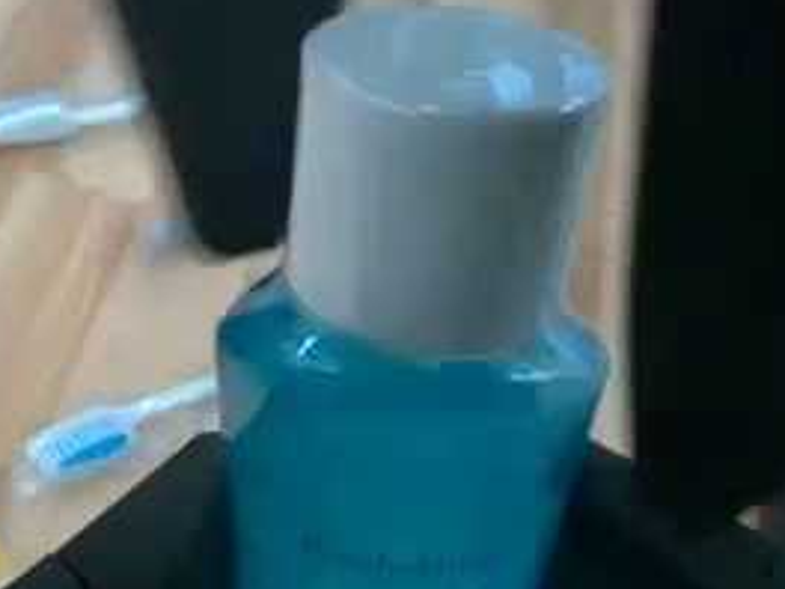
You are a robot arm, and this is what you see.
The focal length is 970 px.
Set the gripper width for the white cap at (453,90): how wide is it?
=> 2.2 cm
Could you estimate how far the white cap at (453,90) is from the camera?
=> 6.8 cm
distance the white cap at (453,90) and the blue mouthwash bottle at (411,370)
=> 2.3 cm
